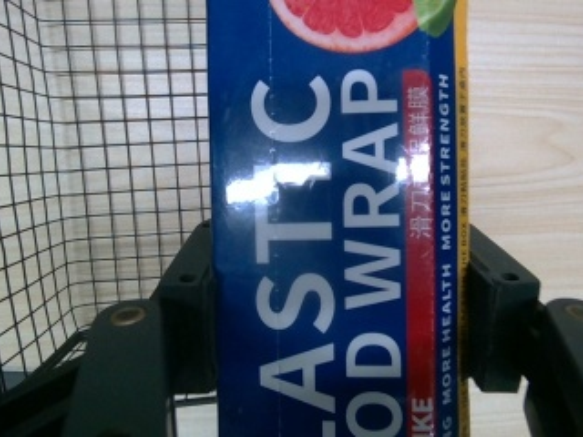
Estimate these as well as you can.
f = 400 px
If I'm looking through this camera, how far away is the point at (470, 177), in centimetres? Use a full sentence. The z-distance from the camera to the point at (470, 177) is 24.4 centimetres.
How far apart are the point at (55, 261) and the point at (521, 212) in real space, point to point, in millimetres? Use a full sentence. A string stretched from the point at (55, 261) to the point at (521, 212) would measure 286 millimetres.
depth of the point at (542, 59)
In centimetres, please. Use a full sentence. The camera is separated from the point at (542, 59) by 23.7 centimetres.
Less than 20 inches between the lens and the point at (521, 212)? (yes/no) yes
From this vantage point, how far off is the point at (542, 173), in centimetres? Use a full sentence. In camera coordinates, the point at (542, 173) has a depth of 24.8 centimetres.
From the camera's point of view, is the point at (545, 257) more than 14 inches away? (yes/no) no
